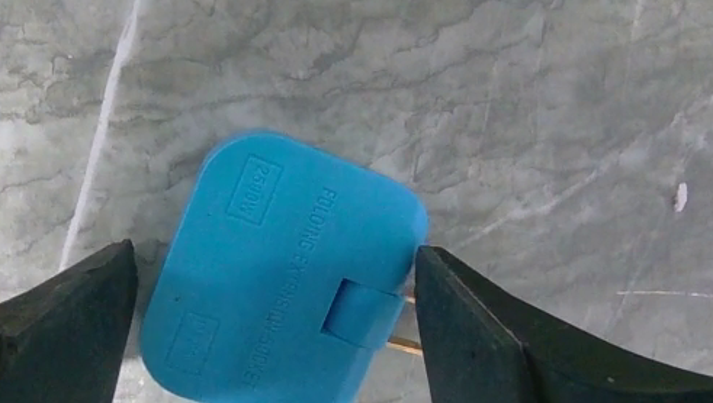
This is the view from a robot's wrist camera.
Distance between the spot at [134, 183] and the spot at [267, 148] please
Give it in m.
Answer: 0.037
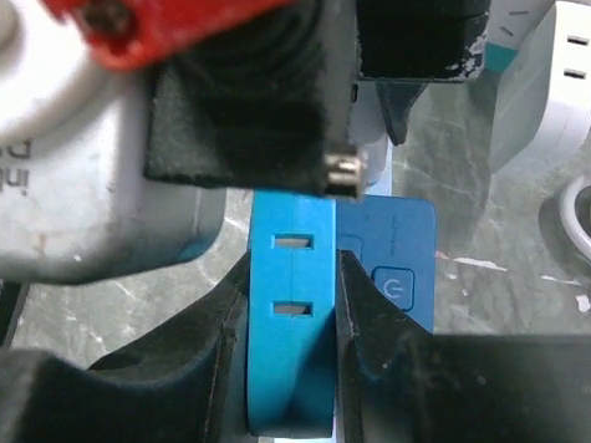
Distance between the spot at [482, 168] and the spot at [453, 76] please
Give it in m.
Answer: 0.179
